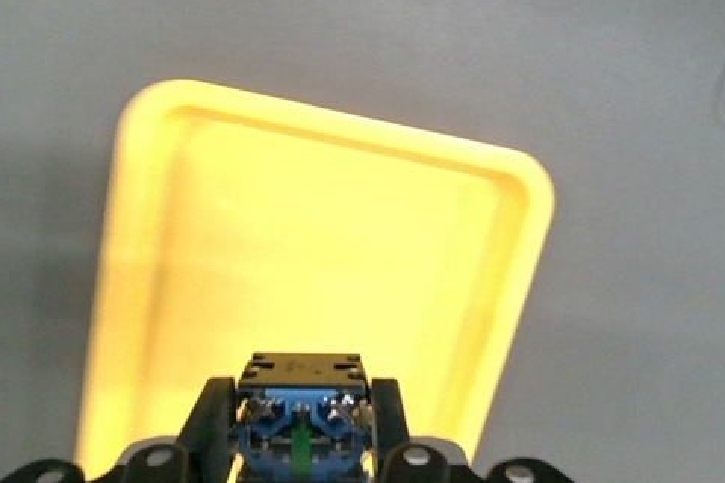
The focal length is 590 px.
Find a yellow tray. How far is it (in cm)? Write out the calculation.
Position in the image: (274, 224)
Opposite edges: (99, 273), (514, 332)
Apparent size = √((514 − 99)² + (332 − 273)²) = 419 px
Real size ≈ 26.7 cm
Depth = focal length × real size ÷ apparent size = 590 × 26.7 ÷ 419 = 37.6 cm
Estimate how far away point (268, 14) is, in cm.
35.2
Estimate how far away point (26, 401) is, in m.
0.405
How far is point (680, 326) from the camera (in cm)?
42.7
